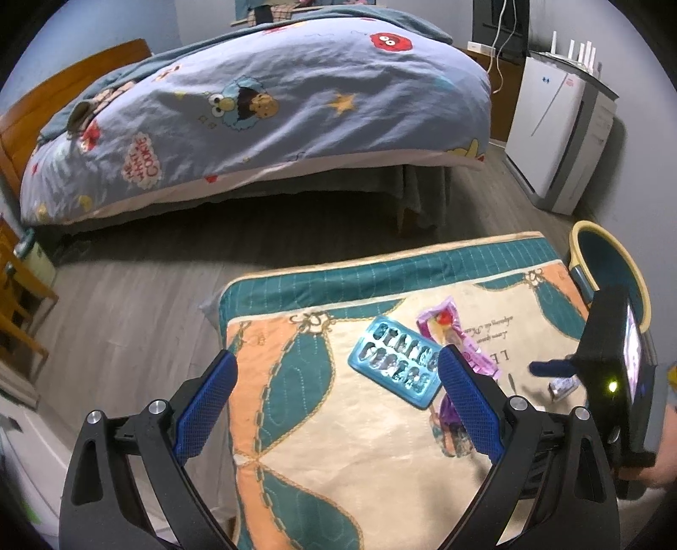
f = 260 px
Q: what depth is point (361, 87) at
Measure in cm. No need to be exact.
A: 36 centimeters.
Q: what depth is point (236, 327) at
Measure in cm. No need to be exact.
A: 29 centimeters.
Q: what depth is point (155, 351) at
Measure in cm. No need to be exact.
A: 51 centimeters.
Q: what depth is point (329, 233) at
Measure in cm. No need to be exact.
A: 70 centimeters.
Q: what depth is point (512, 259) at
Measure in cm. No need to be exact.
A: 33 centimeters.
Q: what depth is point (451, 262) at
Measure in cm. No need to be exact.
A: 33 centimeters.
